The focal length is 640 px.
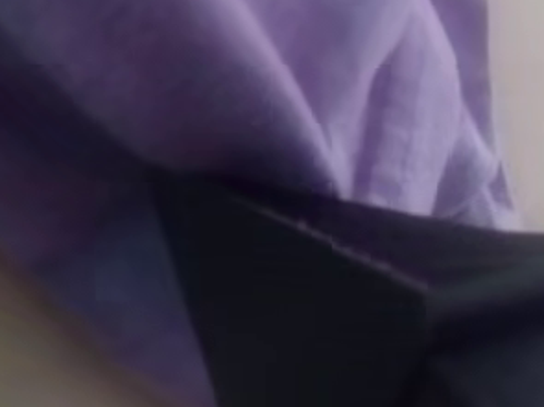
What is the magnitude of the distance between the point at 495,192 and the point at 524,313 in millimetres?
120

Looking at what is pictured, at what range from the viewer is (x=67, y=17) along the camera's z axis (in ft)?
0.257

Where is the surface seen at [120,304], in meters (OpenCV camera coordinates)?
(-0.027, 0.019, 0.116)

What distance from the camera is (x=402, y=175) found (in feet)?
0.417

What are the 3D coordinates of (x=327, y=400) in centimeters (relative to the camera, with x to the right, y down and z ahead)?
(0.7, 2.2, 6.8)

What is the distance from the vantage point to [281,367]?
7.6 cm

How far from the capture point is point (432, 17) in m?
0.134

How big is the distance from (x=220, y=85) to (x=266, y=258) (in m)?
0.027

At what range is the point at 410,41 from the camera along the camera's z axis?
0.415ft

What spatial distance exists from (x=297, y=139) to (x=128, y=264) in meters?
0.039

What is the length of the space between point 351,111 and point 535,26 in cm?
9.4

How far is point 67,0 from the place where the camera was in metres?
0.077

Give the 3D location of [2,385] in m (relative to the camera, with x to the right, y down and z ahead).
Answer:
(-0.049, 0.039, 0.116)

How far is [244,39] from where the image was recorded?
87 millimetres

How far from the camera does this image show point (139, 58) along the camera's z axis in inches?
3.30

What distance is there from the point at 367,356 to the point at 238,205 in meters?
0.030

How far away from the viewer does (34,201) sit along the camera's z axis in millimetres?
104
